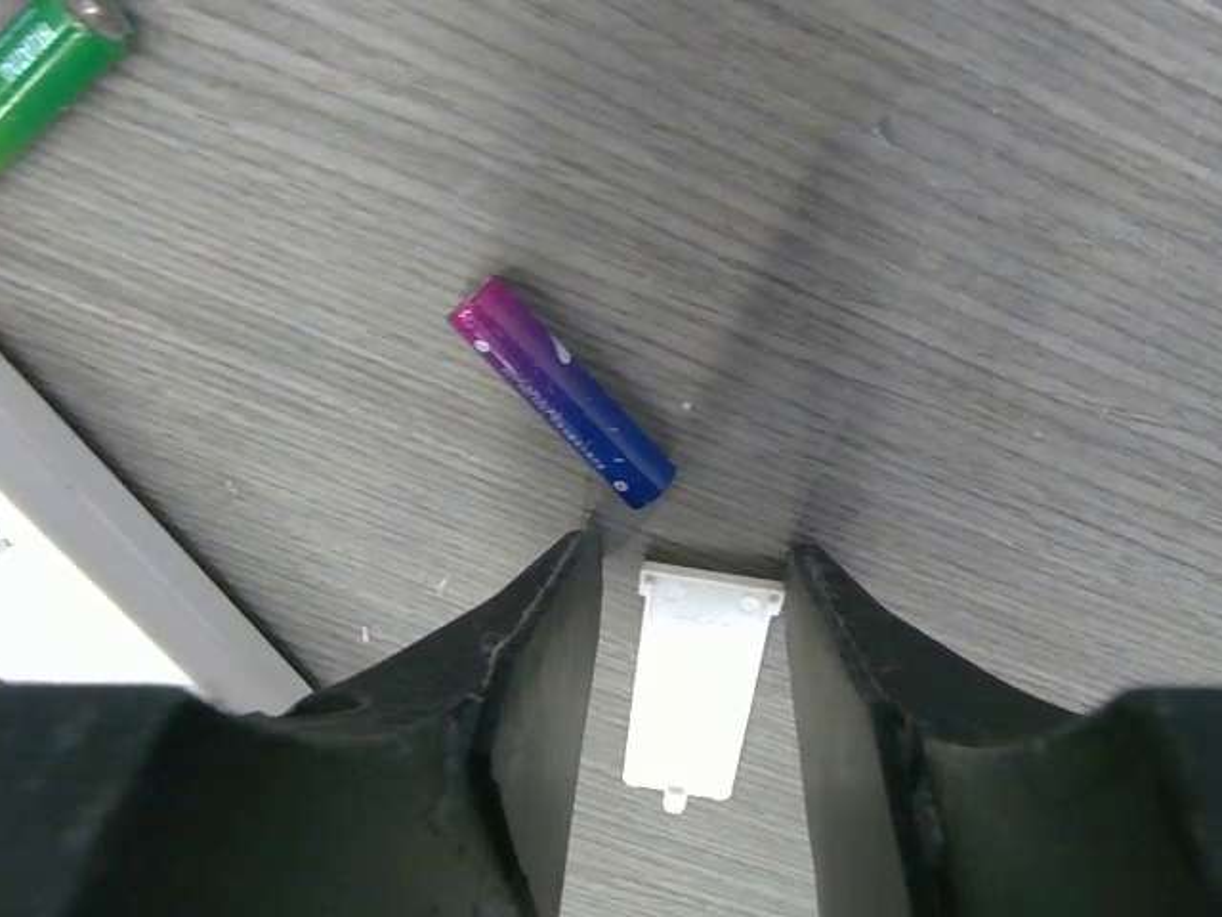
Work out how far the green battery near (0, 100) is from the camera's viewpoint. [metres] 0.112
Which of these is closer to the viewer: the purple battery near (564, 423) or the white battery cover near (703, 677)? purple battery
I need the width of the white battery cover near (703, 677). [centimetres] 2.5
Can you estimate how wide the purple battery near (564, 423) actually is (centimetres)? 1.0
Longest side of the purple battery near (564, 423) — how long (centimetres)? 4.2
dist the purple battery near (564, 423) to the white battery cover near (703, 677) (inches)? 2.6
